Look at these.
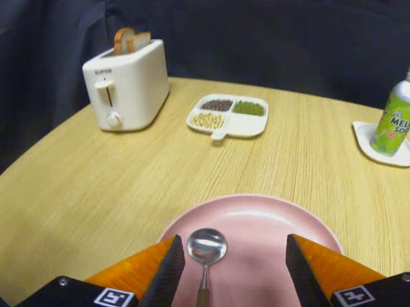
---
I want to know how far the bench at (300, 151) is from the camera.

about 38.8 centimeters

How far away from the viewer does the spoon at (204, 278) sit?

about 20.3 centimeters

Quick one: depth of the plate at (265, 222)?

about 26.5 centimeters

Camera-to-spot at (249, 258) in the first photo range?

about 22.8 centimeters

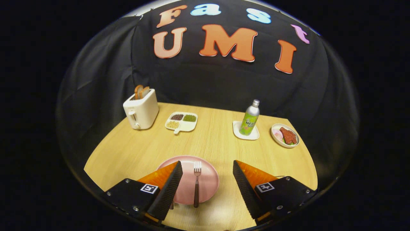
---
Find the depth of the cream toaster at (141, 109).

about 40.2 centimeters

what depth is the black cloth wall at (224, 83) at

about 65.6 centimeters

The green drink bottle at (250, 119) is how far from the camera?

about 42.2 centimeters

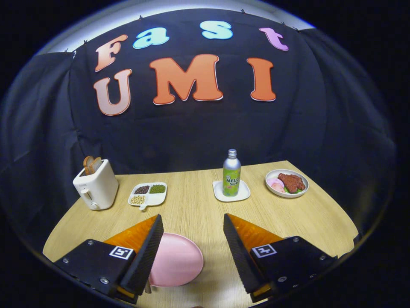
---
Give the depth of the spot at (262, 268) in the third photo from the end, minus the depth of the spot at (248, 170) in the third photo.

-46.4 centimeters

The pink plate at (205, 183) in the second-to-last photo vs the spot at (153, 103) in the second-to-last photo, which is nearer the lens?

the pink plate at (205, 183) in the second-to-last photo

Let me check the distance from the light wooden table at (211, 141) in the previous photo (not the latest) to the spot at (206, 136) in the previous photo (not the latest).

about 4.1 centimeters

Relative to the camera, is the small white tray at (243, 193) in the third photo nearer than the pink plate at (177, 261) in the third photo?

no

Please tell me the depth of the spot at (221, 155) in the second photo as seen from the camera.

about 38.3 centimeters

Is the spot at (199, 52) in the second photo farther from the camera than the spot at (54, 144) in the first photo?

yes

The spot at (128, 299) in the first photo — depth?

about 7.0 centimeters

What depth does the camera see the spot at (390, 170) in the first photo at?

about 32.0 centimeters

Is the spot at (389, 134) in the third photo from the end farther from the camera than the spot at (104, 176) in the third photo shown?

no

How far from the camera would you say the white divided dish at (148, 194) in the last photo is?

about 51.8 centimeters

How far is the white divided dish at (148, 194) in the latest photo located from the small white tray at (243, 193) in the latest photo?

about 38.2 centimeters

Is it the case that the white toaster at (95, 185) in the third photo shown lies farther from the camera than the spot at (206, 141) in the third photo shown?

no

